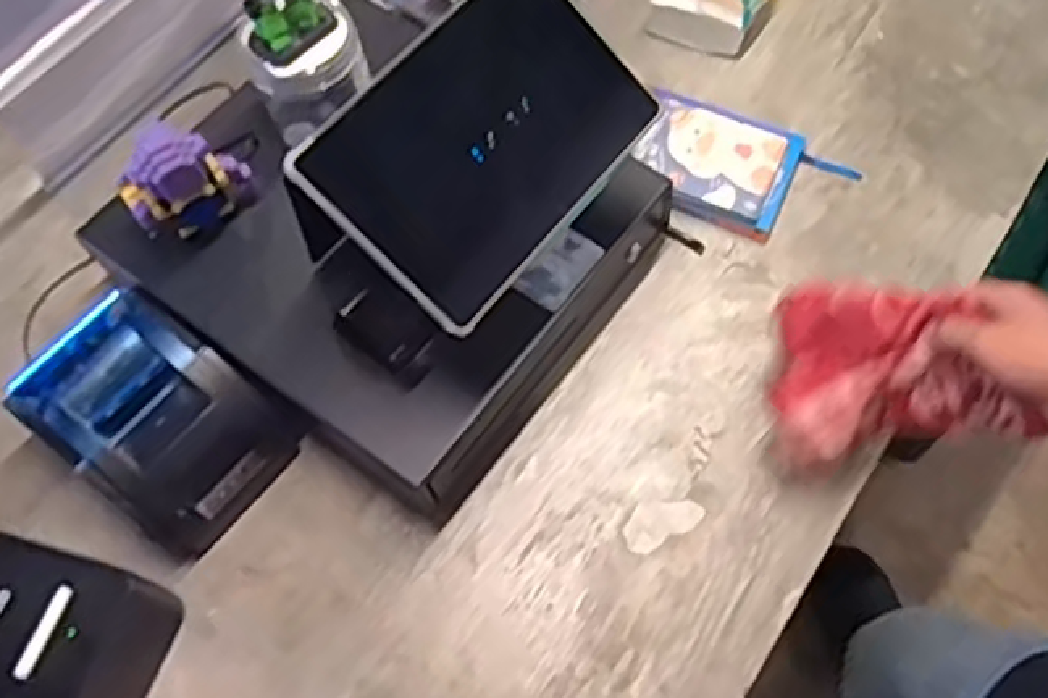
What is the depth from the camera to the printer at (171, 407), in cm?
75.5
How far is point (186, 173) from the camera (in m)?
0.722
